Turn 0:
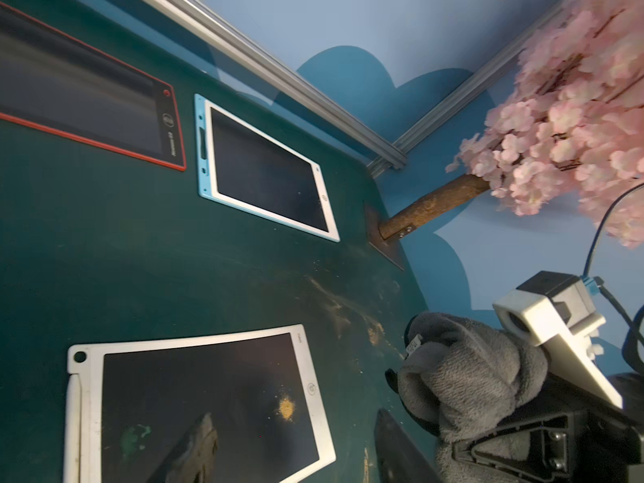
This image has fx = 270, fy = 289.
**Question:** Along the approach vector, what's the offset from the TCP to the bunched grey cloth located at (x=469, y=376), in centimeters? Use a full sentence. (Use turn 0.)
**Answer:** The approach depth from the fingertips to the bunched grey cloth located at (x=469, y=376) is about 7.0cm.

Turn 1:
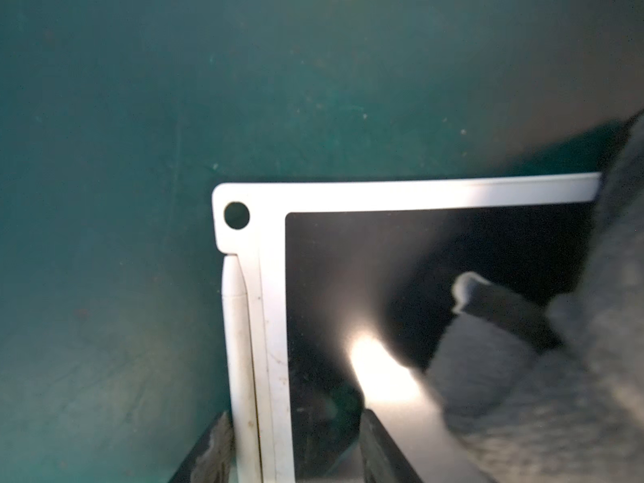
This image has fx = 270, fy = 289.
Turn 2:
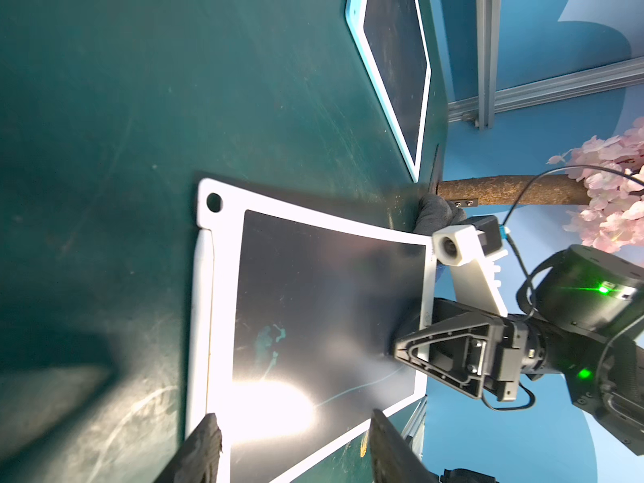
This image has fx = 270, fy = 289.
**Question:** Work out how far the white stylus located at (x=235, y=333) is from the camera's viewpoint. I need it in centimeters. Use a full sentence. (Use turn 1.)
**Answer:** From where the picture was taken, the white stylus located at (x=235, y=333) is about 9.1cm away.

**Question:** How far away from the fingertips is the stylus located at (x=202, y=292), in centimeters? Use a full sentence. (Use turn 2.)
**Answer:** The Euclidean distance from the gripper fingertips to the stylus located at (x=202, y=292) is 6.0cm.

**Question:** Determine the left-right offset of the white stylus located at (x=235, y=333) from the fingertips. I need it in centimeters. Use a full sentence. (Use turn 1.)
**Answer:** For the fingers to line up with the white stylus located at (x=235, y=333), the hand should shift 2.0cm left.

